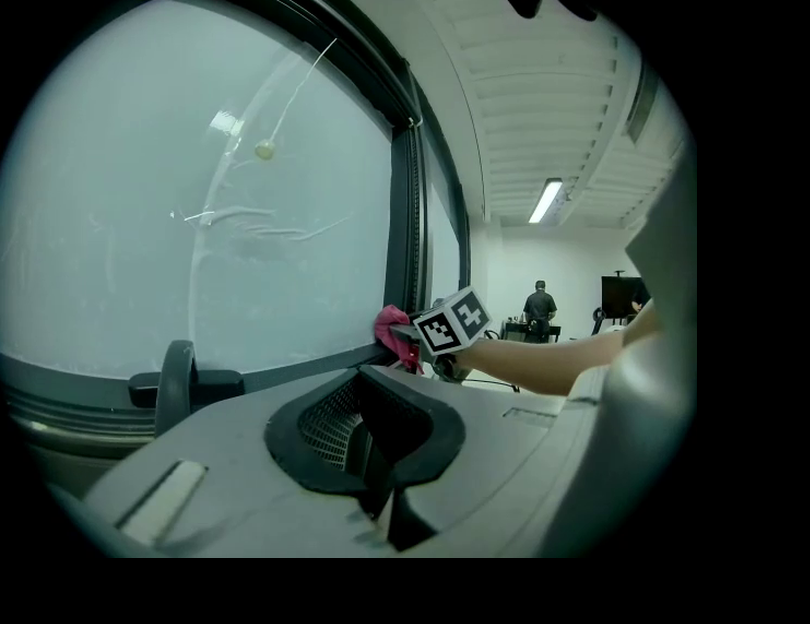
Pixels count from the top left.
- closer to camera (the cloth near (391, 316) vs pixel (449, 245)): The cloth near (391, 316)
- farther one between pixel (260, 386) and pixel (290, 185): Pixel (290, 185)
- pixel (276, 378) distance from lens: 18.9 cm
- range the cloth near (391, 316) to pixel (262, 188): 32.7 cm
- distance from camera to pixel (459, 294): 19.5 cm
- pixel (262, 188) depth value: 19.3 cm
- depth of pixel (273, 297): 21.4 cm
